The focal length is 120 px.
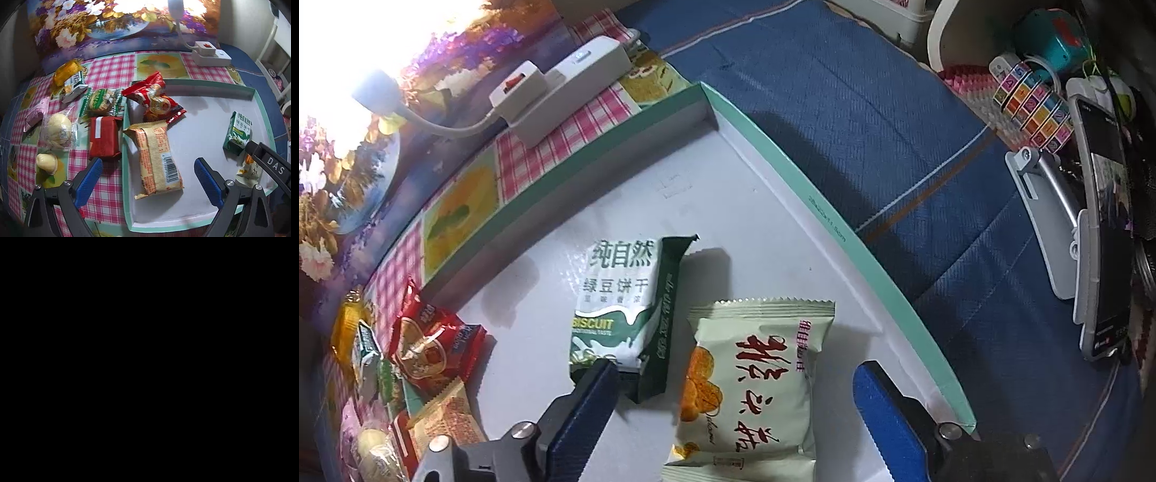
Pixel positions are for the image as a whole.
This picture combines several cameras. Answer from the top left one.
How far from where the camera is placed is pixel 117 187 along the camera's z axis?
0.151 meters

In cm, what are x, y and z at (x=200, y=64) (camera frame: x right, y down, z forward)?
(13.6, -13.7, 24.9)

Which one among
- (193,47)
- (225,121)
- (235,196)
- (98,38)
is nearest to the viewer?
(235,196)

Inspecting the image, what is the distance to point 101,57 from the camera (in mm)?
298

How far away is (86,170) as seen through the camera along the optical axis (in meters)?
0.082

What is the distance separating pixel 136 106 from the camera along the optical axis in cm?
20.6

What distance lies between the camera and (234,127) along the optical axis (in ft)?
0.492

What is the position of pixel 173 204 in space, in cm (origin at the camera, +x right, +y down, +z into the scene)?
(4.0, 12.2, 13.2)

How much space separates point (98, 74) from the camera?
260mm

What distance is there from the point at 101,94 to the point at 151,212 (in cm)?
21.5

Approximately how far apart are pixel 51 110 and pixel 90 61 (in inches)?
7.05

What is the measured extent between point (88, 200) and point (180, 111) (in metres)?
0.215

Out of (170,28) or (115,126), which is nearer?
(115,126)

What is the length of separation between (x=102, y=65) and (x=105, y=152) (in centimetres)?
23.5

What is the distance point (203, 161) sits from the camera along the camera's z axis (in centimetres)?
9.3

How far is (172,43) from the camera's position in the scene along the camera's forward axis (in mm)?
270

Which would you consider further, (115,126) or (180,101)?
(180,101)

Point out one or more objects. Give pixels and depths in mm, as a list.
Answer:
- pink checked cloth (110,72): 257 mm
- barcode (170,168): 129 mm
- red foil-wrapped block (104,138): 161 mm
